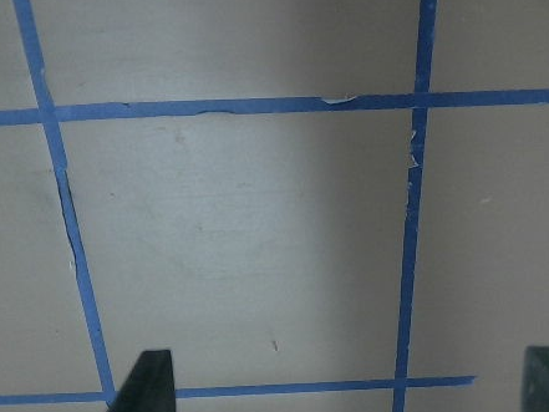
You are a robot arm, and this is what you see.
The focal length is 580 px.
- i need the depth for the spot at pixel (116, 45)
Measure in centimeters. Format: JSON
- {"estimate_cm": 36.0}
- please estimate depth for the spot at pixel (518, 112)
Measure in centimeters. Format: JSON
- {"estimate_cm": 37.5}
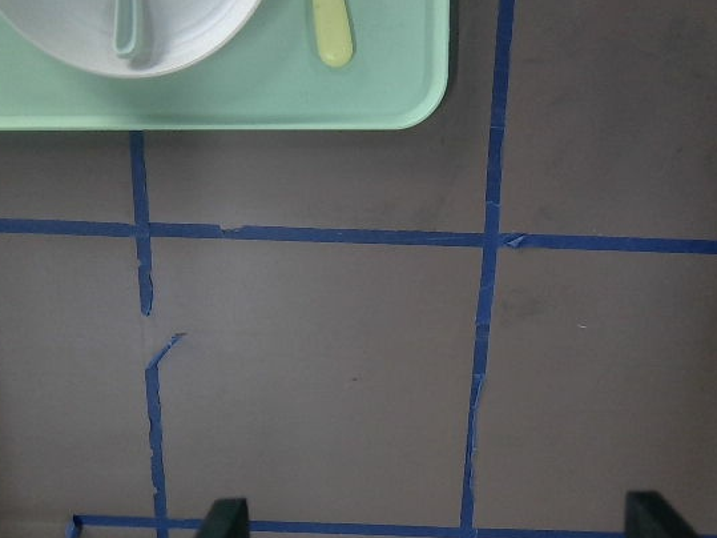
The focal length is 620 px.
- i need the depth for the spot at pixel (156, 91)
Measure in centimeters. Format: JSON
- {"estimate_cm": 41.3}
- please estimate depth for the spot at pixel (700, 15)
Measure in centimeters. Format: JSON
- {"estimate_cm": 38.7}
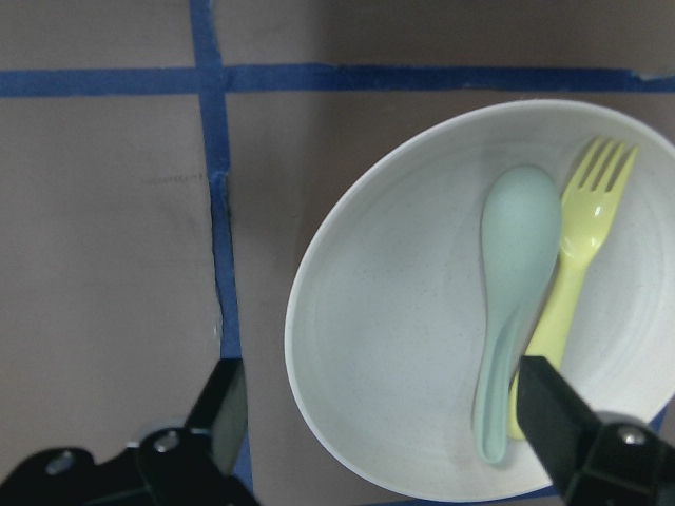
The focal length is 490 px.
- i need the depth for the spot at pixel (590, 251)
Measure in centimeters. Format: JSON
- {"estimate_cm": 22.2}
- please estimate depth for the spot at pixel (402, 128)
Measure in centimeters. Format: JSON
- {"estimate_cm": 20.6}
